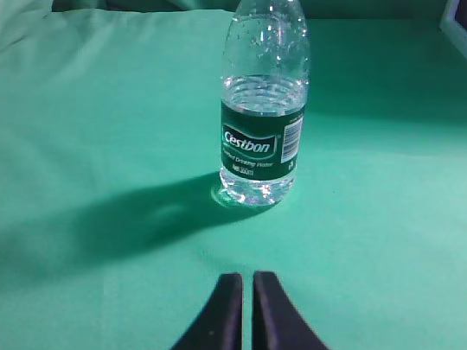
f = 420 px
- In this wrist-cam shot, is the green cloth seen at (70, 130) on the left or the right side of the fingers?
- left
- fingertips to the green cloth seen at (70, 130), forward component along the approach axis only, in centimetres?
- ~31.1 centimetres
